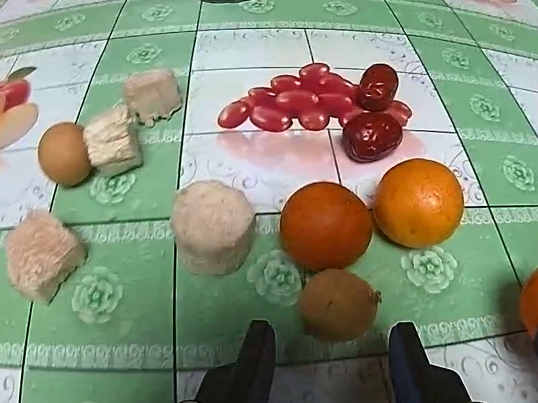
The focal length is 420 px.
### Width of the small brown round fruit seen at (336,302) greater than 0.012 m? Return a boolean.
true

### Say the depth of the small brown round fruit seen at (336,302).
0.13 m

